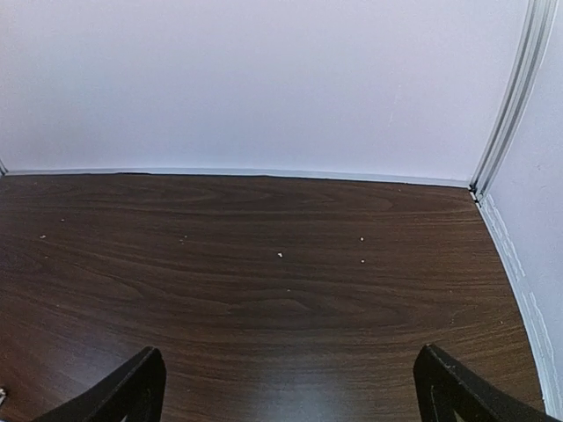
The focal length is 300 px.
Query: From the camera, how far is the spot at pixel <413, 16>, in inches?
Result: It's about 12.9 in away.
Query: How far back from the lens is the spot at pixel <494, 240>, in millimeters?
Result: Estimated at 388 mm.
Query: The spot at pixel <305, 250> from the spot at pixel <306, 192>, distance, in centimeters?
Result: approx 11.7 cm
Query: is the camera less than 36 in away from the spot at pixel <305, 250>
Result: yes
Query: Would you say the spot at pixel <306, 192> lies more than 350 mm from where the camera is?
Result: yes
